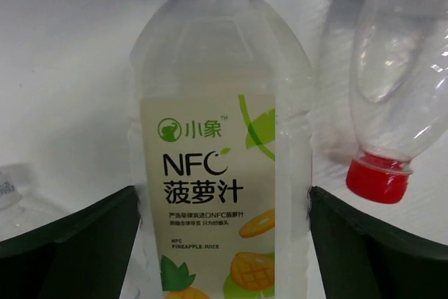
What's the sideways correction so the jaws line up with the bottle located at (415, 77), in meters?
Right: 0.094 meters
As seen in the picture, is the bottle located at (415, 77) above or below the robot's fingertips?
Above
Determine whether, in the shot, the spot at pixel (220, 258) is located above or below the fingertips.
Below
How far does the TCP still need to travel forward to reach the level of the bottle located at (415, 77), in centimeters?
Approximately 3.9 centimeters
